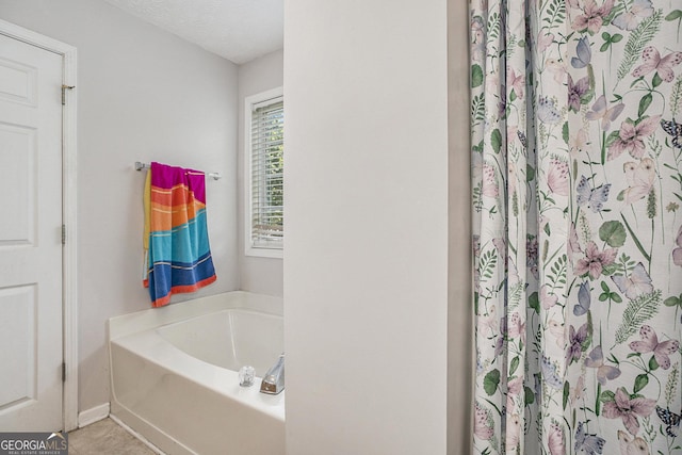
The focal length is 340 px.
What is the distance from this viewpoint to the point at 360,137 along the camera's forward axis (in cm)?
97

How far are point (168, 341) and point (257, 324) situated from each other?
2.06 ft

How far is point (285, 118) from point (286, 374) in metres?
0.88

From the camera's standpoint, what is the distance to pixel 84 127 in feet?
6.70

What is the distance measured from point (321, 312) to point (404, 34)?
2.68 ft

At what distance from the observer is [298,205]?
112cm

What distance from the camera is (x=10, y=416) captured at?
1.79 meters

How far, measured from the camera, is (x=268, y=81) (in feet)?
9.10

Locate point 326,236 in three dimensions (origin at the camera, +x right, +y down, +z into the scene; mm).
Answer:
(-44, 26, 1052)

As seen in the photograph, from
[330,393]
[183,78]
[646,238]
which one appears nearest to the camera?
[646,238]

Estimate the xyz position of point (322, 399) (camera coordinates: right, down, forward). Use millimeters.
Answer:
(-58, 537, 1074)

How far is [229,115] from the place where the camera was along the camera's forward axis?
290 cm

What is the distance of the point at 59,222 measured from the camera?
1.96 m

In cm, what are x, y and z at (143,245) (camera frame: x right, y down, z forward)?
(-134, 12, 234)

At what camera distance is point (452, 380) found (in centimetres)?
88

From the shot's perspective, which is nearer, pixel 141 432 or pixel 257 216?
pixel 141 432

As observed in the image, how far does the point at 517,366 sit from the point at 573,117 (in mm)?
664

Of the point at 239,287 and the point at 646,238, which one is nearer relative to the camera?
the point at 646,238

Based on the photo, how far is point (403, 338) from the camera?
0.90 m

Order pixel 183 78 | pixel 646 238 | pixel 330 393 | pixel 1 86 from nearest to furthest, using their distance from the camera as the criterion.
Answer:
pixel 646 238 → pixel 330 393 → pixel 1 86 → pixel 183 78

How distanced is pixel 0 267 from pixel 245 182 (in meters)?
1.61

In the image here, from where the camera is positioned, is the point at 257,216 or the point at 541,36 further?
the point at 257,216

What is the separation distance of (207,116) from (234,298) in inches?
59.3
